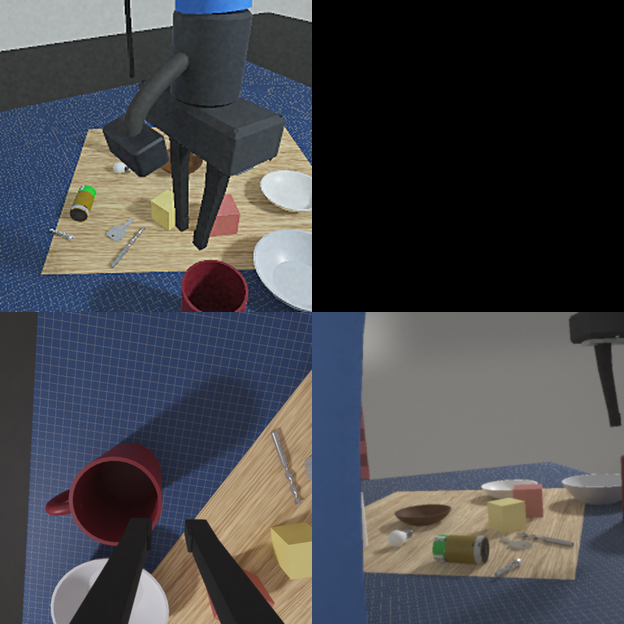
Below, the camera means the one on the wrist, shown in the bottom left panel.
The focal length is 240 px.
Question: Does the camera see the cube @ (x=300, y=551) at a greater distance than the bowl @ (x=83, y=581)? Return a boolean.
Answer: False

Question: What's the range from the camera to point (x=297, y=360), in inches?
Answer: 9.9 inches

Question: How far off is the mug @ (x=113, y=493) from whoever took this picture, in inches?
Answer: 10.9 inches

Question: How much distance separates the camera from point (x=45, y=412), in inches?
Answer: 10.4 inches

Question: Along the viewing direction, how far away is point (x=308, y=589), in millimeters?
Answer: 303 millimeters

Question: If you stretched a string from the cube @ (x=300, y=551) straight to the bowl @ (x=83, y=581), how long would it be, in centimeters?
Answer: 24.6 centimeters

